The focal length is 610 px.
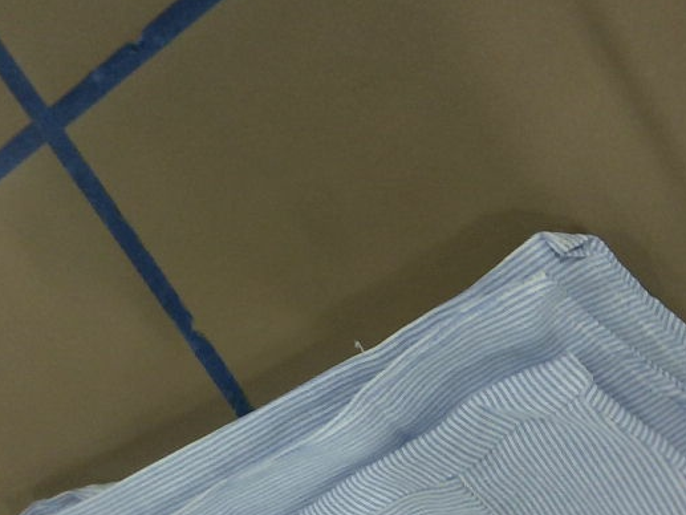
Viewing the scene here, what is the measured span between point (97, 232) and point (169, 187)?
4.0 cm

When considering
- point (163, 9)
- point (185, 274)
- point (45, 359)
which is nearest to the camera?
point (163, 9)

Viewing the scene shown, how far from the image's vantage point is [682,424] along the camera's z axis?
0.223 meters

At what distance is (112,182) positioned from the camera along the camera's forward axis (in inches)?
9.98

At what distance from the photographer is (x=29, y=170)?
0.851ft

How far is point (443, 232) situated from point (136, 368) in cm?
15.0

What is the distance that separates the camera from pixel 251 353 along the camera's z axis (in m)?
0.262

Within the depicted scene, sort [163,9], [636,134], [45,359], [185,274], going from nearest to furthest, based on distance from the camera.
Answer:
[636,134] → [163,9] → [185,274] → [45,359]

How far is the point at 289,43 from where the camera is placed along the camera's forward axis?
0.224 meters

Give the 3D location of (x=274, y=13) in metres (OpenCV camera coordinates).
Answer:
(-0.025, -0.088, 0.222)

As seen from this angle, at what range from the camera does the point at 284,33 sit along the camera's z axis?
22.3cm

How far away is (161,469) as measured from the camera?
0.266 meters

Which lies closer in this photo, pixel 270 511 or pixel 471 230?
pixel 471 230

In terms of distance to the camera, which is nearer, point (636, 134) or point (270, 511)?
point (636, 134)

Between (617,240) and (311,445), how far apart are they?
0.143m

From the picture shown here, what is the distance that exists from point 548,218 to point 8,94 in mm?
219

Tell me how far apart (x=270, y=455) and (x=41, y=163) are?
0.154 m

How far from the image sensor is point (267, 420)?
0.251 metres

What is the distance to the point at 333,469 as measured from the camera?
0.254 meters

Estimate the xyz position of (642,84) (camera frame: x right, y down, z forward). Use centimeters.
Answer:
(10.0, -5.8, 20.4)

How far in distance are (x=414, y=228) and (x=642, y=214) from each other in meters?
0.081

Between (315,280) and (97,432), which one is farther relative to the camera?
(97,432)

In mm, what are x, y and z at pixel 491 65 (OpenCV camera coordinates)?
(51, -66, 212)
